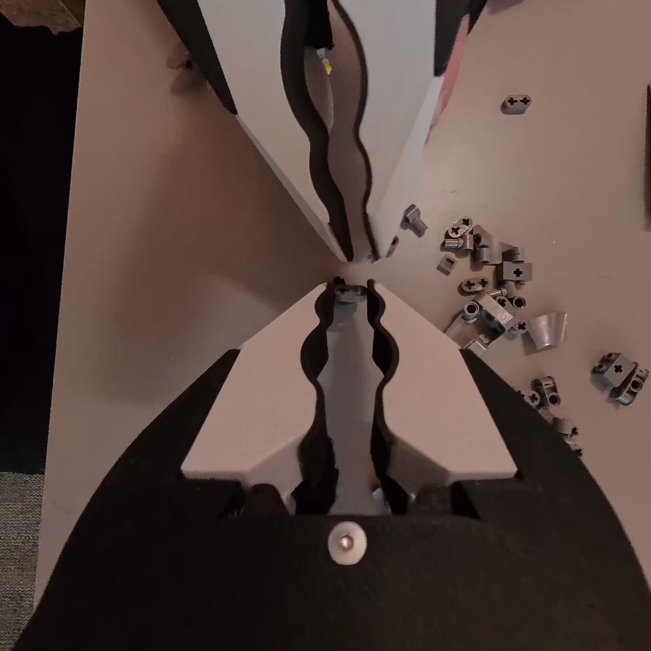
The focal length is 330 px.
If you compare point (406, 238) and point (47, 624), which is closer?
point (47, 624)

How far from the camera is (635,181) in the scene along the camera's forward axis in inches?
6.85

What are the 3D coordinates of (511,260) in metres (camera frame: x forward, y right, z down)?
(0.168, 0.101, -0.035)

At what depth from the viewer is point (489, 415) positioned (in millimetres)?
73

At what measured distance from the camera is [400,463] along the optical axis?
0.232ft

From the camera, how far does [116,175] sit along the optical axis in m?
0.188

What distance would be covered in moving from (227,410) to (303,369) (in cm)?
2.1

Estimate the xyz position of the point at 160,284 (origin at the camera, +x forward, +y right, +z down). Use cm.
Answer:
(18.3, -8.7, -2.3)

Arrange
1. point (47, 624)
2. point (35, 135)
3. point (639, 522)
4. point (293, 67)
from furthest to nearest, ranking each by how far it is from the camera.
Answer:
1. point (35, 135)
2. point (639, 522)
3. point (293, 67)
4. point (47, 624)

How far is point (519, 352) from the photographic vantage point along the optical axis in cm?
17.2

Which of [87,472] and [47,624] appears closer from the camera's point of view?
[47,624]

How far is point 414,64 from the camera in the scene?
84mm

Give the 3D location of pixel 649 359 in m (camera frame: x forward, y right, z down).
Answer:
(0.168, 0.180, 0.019)

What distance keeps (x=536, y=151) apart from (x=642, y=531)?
215 mm

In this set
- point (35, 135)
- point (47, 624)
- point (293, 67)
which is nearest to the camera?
point (47, 624)

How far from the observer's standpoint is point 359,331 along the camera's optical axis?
0.581ft

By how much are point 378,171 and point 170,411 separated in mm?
91

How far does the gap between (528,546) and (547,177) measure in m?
0.201

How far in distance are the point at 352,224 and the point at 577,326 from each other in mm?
137

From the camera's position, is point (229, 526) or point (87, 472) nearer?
point (229, 526)

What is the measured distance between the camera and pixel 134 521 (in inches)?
2.33

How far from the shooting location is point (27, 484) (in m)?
0.942
